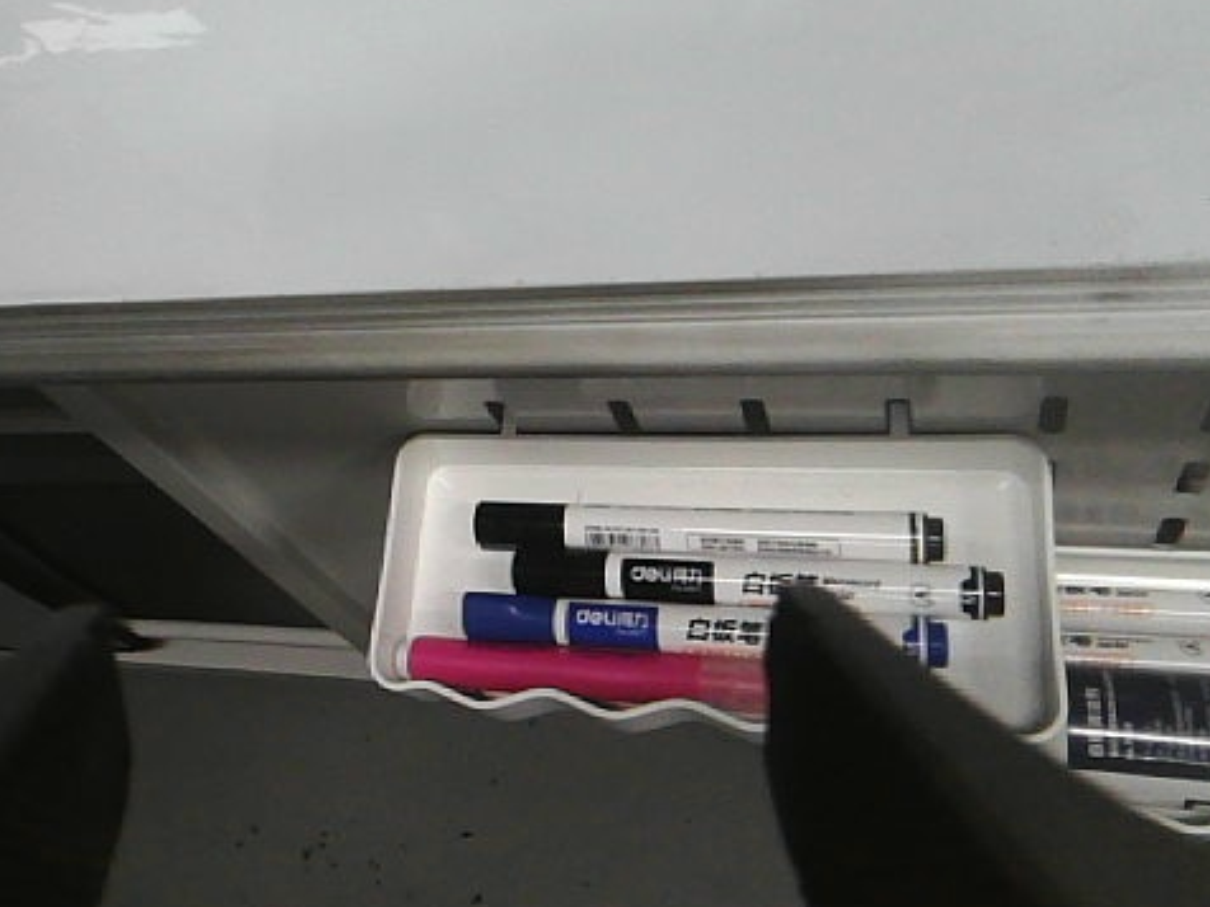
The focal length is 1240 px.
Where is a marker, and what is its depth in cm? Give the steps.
Pixel: (504, 527)
Edges: (473, 522), (943, 539)
Apparent size = sqrt((943 - 473)^2 + (539 - 522)^2) = 470 px
True size ≈ 14.5 cm
Distance from the camera = focal length * true size / apparent size = 1240 * 14.5 / 470 = 38.3 cm
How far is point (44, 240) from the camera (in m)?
0.30
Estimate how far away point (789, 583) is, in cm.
37.8
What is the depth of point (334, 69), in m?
0.26
